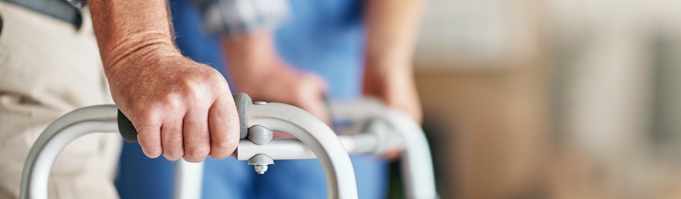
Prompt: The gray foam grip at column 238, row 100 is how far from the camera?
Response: Roughly 52.0 cm

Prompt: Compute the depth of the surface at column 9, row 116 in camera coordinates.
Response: Roughly 72.3 cm

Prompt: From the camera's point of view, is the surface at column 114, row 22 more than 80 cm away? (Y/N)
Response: N

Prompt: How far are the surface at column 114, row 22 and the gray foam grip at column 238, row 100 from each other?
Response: Roughly 14.9 cm

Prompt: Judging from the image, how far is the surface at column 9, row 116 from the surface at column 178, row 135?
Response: Roughly 34.9 cm

